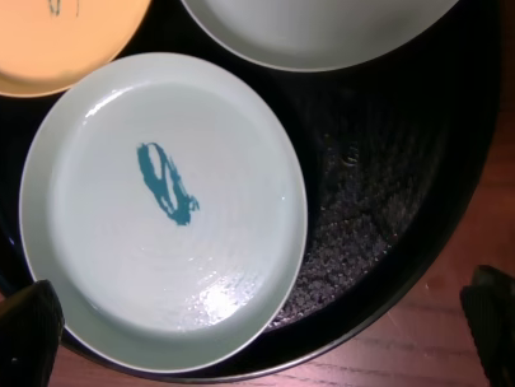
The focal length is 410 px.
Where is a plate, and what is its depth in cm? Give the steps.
Location: (163, 197)
Endpoints: (79, 83), (250, 341)
Size in the image = √((250 - 79)² + (341 - 83)²) = 310 px
Physical size ≈ 18.9 cm
Distance from the camera = focal length × physical size / size in the image = 410 × 18.9 / 310 = 25.0 cm
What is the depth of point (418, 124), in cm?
22.6
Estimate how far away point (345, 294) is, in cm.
23.2
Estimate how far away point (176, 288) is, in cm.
25.8
